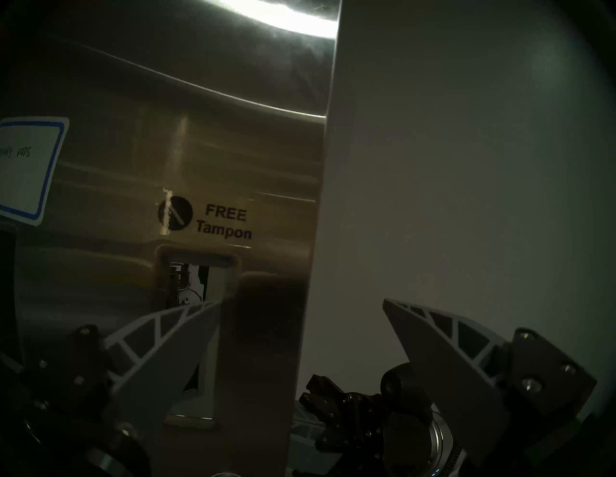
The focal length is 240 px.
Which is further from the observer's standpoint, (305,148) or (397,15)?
(397,15)

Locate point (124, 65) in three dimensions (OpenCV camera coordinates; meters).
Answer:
(-0.101, -0.096, 0.101)

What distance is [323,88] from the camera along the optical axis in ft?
0.430

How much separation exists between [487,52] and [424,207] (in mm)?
368

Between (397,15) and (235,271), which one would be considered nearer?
(235,271)

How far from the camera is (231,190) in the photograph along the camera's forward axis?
0.116 m

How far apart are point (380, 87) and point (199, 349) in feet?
1.869

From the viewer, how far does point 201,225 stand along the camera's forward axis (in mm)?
112

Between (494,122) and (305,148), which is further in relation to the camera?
(494,122)

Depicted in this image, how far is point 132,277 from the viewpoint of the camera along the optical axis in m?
0.103

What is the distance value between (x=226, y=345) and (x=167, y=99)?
0.430ft

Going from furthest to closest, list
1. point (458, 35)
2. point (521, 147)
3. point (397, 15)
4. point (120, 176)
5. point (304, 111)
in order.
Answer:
point (397, 15) > point (458, 35) > point (521, 147) > point (304, 111) > point (120, 176)

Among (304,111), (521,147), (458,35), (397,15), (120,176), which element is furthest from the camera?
(397,15)

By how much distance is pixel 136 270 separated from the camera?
0.339 feet

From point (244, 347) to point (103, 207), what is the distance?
0.099m

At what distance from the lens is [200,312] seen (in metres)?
0.085

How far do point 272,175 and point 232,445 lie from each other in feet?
0.494

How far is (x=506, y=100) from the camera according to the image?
0.351 m

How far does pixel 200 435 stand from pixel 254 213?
12.4cm

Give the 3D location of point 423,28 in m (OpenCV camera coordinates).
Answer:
(0.266, -0.485, 0.434)

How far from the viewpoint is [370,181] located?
0.458m

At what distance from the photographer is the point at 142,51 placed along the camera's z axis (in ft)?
0.339

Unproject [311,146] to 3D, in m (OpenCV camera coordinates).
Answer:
(0.002, -0.052, 0.128)
